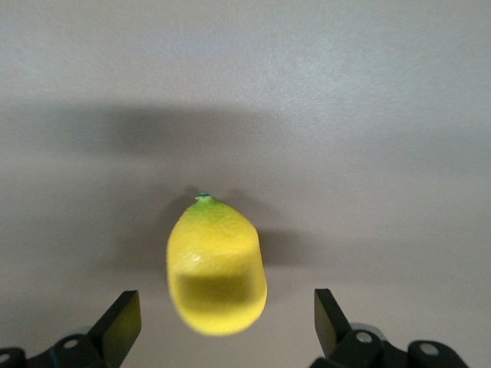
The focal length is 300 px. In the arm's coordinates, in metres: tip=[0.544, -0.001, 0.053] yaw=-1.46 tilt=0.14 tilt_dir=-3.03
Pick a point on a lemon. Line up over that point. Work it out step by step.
Lemon: pixel (218, 266)
Where the gripper would land: (227, 293)
Gap right in the picture ≈ -0.005 m
Gap up in the picture ≈ 0.019 m
Picture right, in the arm's axes = (cos(yaw), sin(yaw)) = (cos(-1.46), sin(-1.46)) = (0.111, -0.994)
Picture up, in the arm's axes = (-sin(yaw), cos(yaw)) = (0.994, 0.111)
Move = gap right * picture right + gap up * picture up = -0.005 * (0.111, -0.994) + 0.019 * (0.994, 0.111) = (0.018, 0.007) m
Target = tip + move = (0.544, -0.001) + (0.018, 0.007) = (0.562, 0.006) m
Length of the move = sqrt(0.018^2 + 0.007^2) = 0.019 m
Lined up to begin with (within 0.02 m)? 0.019 < 0.02, so yes
